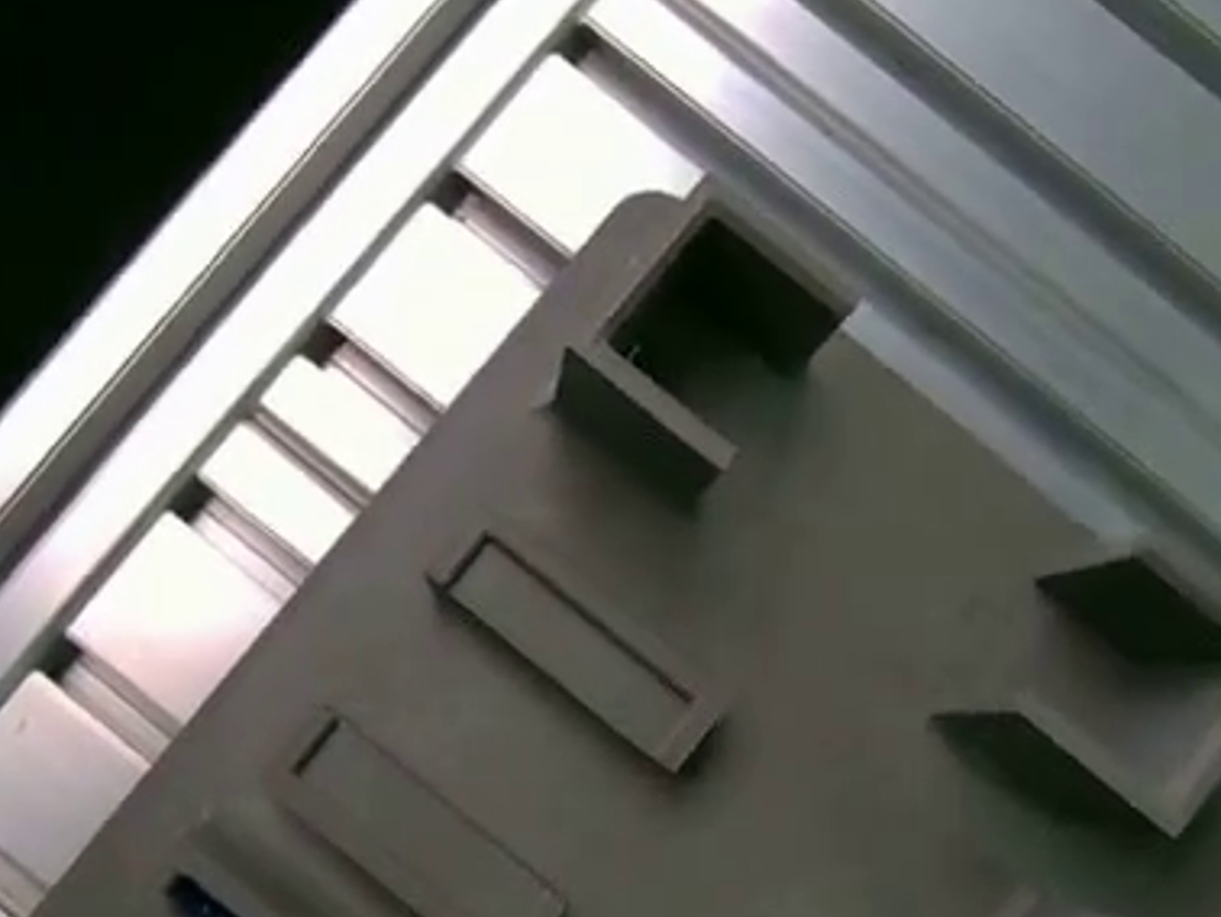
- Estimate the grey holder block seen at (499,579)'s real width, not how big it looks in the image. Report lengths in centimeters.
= 1.7
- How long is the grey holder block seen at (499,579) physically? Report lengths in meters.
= 0.056
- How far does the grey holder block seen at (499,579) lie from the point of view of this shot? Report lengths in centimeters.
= 23.3
